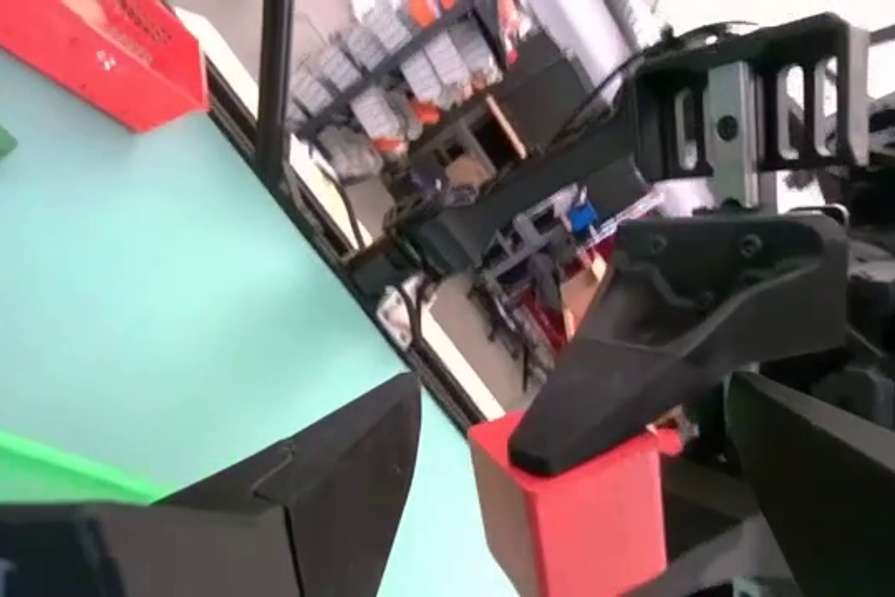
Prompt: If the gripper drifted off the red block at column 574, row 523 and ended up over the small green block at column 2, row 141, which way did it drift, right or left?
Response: left

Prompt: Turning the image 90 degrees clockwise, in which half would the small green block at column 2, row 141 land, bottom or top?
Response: top

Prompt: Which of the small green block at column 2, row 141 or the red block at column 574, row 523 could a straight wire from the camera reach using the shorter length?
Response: the red block

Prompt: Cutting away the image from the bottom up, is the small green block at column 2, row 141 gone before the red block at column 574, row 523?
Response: no

